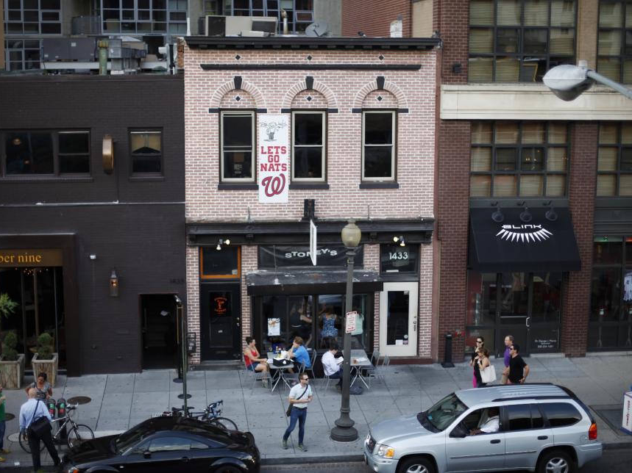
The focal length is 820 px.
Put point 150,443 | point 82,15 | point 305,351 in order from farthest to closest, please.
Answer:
point 82,15
point 305,351
point 150,443

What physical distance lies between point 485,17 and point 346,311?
30.8ft

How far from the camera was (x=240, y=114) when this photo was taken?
69.1ft

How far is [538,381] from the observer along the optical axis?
68.5 feet

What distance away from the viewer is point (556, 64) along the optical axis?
72.1 ft

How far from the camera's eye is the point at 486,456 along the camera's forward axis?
48.5ft

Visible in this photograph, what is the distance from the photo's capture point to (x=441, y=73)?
70.0 feet

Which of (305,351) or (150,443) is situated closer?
(150,443)

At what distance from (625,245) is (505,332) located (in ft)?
13.7

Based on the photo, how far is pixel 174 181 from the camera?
20.9m

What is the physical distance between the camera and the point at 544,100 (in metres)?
21.5

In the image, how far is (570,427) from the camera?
591 inches

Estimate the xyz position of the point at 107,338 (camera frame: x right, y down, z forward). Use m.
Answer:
(-5.41, 2.66, 21.13)

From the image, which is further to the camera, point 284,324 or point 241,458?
point 284,324

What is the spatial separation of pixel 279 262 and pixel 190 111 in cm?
457

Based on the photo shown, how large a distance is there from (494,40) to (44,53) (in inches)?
631

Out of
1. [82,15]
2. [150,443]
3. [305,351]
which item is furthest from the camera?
[82,15]

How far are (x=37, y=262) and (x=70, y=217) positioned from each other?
4.65ft

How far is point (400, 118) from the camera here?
845 inches

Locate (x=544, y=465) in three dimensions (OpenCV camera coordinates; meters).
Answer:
(4.21, 4.22, 15.02)

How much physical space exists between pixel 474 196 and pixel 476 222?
78cm

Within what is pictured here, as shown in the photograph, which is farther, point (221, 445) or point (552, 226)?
point (552, 226)

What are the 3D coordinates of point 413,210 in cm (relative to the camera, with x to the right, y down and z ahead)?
(261, -70, 2180)
